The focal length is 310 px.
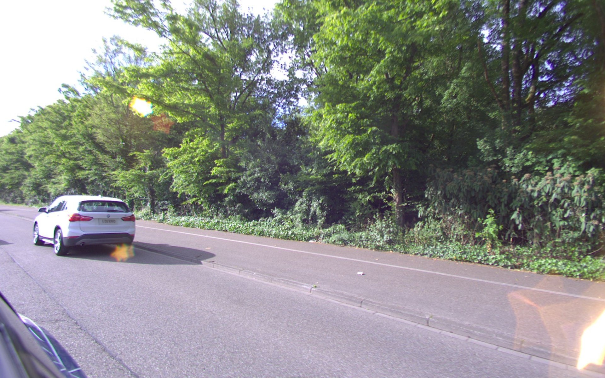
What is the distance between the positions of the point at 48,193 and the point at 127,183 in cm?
2791

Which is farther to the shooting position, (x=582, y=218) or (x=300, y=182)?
(x=300, y=182)

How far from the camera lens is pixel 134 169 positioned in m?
24.3

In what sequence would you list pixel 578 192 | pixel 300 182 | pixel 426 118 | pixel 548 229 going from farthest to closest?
pixel 300 182 > pixel 426 118 > pixel 548 229 > pixel 578 192

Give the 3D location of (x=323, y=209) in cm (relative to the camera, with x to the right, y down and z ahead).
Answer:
(104, 83, 1263)

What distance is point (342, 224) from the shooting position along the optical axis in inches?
494

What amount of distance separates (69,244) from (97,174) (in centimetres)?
2268

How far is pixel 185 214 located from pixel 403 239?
12.9 meters

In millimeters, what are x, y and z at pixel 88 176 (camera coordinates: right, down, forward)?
(-19598, -1047, 29400)

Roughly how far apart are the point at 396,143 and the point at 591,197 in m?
4.49

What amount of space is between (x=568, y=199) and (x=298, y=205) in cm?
935

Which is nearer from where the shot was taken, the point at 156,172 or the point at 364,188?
the point at 364,188

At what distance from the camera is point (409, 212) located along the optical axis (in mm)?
10718

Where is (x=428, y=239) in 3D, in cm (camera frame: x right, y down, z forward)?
(373, 143, 900)

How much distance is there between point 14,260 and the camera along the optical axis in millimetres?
7819

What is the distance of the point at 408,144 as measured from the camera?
10.5m

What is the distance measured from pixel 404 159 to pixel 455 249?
8.51ft

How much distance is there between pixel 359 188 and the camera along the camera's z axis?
1363cm

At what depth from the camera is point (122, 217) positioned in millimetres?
7498

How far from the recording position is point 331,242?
1058 cm

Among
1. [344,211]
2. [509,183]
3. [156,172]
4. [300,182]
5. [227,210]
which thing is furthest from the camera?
[156,172]

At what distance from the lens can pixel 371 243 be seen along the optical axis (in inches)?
381

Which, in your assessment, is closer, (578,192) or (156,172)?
(578,192)
